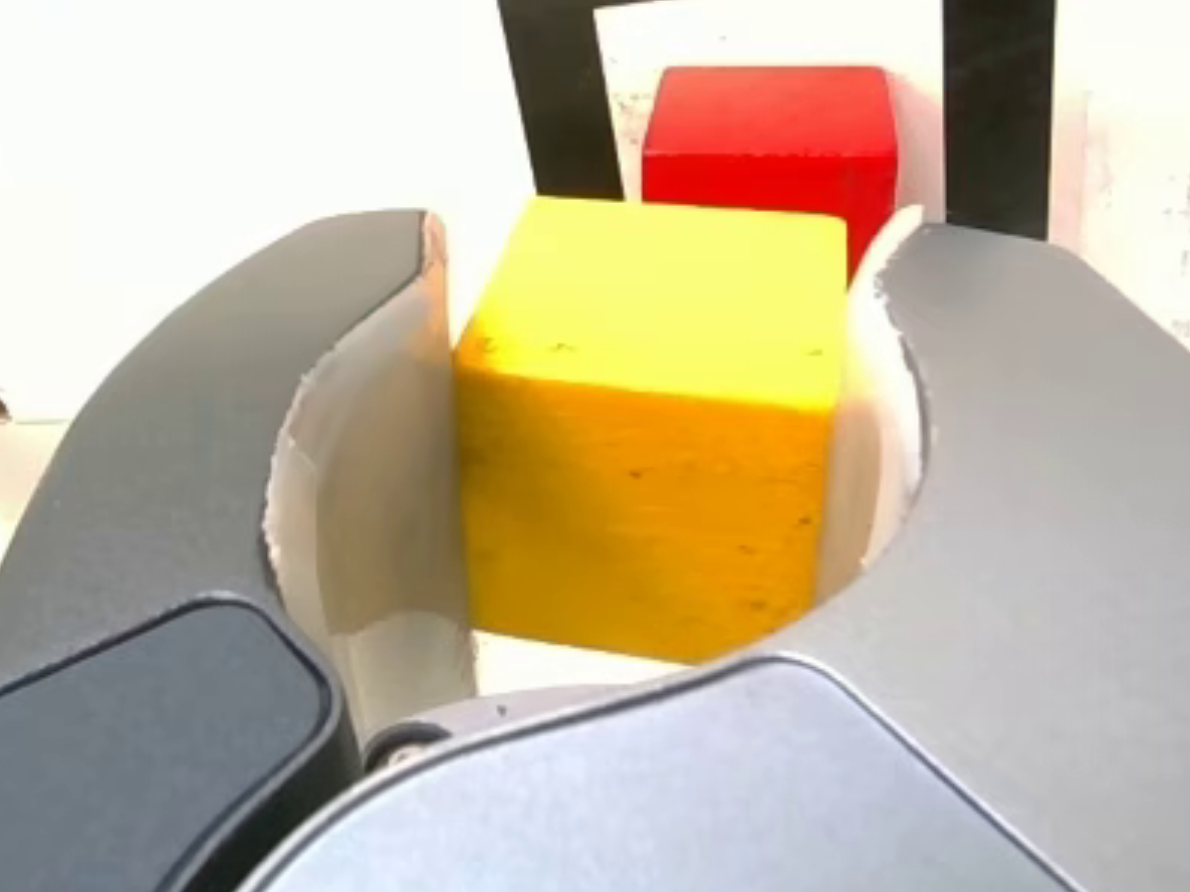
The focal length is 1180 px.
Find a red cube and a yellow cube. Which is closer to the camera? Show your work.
Red cube: pixel (766, 137), depth ≈ 19.2 cm
Yellow cube: pixel (697, 399), depth ≈ 10.8 cm
Comparison: 10.8 < 19.2
Closer: yellow cube
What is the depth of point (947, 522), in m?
0.070
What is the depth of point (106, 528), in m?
0.081
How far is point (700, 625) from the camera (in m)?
0.122
